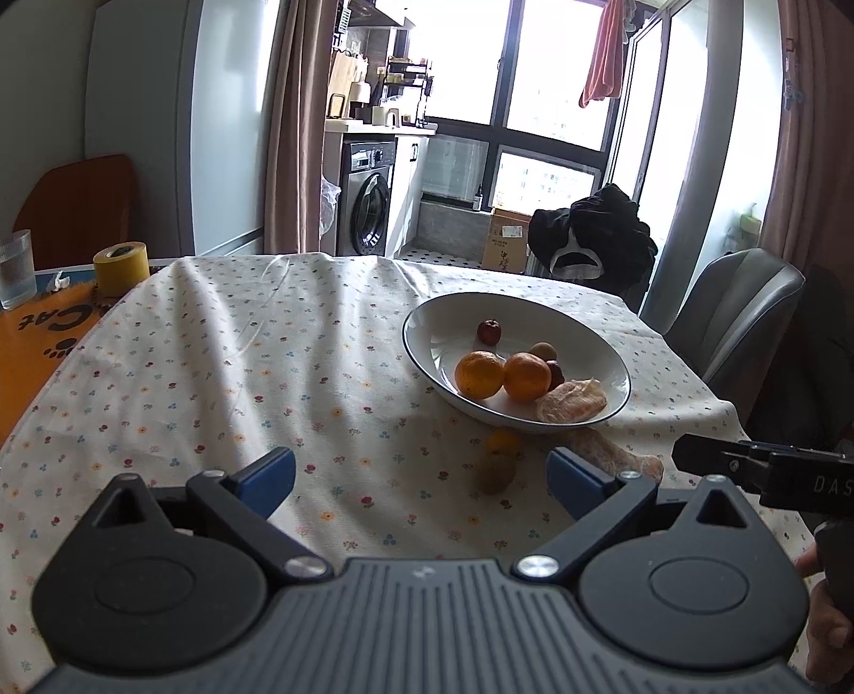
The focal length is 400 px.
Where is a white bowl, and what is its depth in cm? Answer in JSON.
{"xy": [440, 329], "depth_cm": 37.9}
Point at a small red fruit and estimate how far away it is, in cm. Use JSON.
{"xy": [487, 331], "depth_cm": 39.2}
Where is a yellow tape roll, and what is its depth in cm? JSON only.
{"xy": [123, 263], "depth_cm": 38.7}
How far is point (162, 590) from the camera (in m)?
0.04
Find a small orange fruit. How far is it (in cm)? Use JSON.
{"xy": [479, 374], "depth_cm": 30.5}
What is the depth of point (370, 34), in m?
2.17
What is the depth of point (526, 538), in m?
0.22
